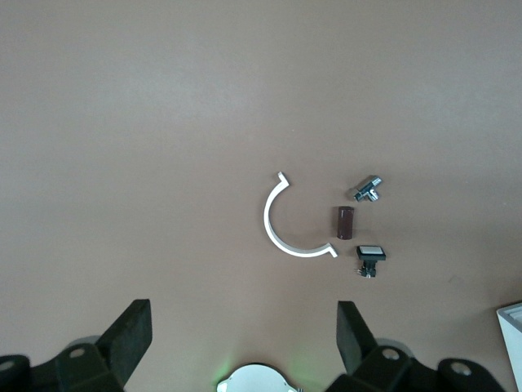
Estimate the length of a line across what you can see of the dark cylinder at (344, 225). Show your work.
Real size: about 6.4 cm
Endpoints: (344, 239), (346, 207)
Size in the image = sqrt((346 - 344)^2 + (239 - 207)^2) = 32 px
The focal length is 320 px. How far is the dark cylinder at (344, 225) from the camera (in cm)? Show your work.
Distance = focal length * real size / size in the image = 320 * 6.4 / 32 = 64.0 cm
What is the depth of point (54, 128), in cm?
63.3
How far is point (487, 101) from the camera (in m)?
0.562
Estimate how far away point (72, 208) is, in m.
0.668
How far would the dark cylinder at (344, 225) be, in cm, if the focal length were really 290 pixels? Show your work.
Distance = focal length * real size / size in the image = 290 * 6.4 / 32 = 58.0 cm
